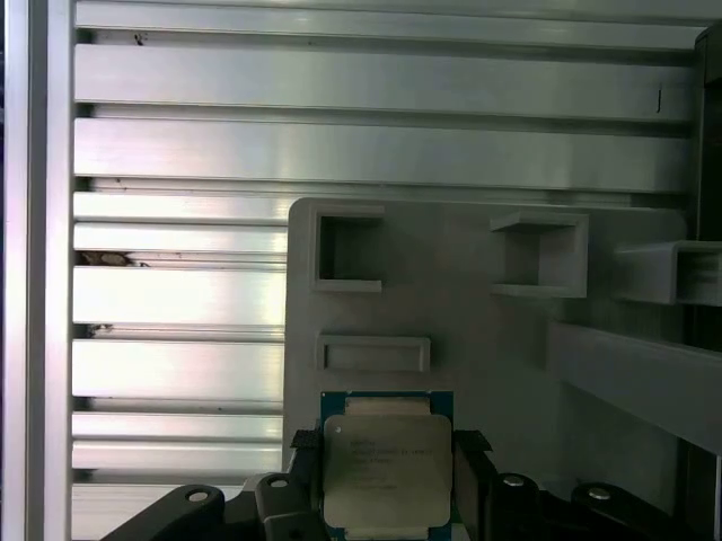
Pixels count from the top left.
Is the camera closer to the cpu at <386, 467> than to pixel <478, 319>?
yes
Camera-to-grey fixture plate at <474, 339> range? Roughly is fine. Tell me briefly.
Looks like 24cm.
As seen in the photo, which lies farther from the camera: pixel <363, 477> or pixel <325, 280>? Tell me briefly.
Pixel <325, 280> is further away.
